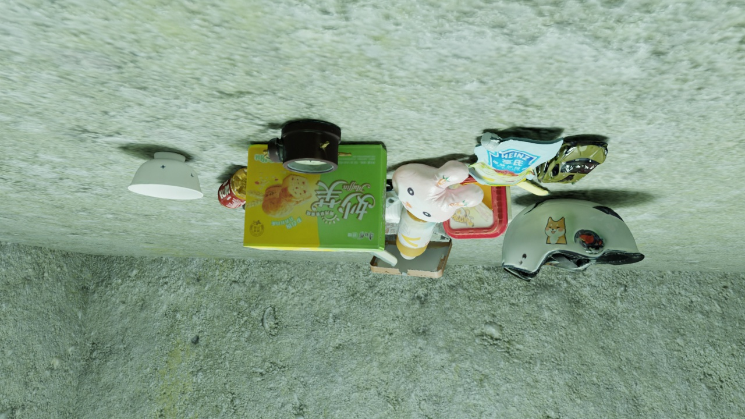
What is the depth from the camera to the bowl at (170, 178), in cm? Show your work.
Edge pixels: (127, 187), (203, 195)
Actual span across the view ≈ 12.6 cm
Span in the image = √((203 − 127)² + (195 − 187)²) = 76 px
Focal length ≈ 530 px
Distance from the camera = focal length × actual span / span in the image = 530 × 12.6 / 76 = 87.9 cm
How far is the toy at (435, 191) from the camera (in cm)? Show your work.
Edge pixels: (396, 191), (482, 191)
Actual span across the view ≈ 14.4 cm
Span in the image = 482 − 396 = 86 px
Distance from the camera = focal length × actual span / span in the image = 530 × 14.4 / 86 = 88.7 cm
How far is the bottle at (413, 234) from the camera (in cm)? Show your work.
Edge pixels: (418, 218), (405, 258)
Actual span across the view ≈ 8.3 cm
Span in the image = √((418 − 405)² + (258 − 218)²) = 42 px
Distance from the camera = focal length × actual span / span in the image = 530 × 8.3 / 42 = 104.7 cm
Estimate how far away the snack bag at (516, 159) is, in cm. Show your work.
Edge pixels: (475, 147), (556, 154)
Actual span across the view ≈ 12.0 cm
Span in the image = √((556 − 475)² + (154 − 147)²) = 81 px
Distance from the camera = focal length × actual span / span in the image = 530 × 12.0 / 81 = 78.5 cm
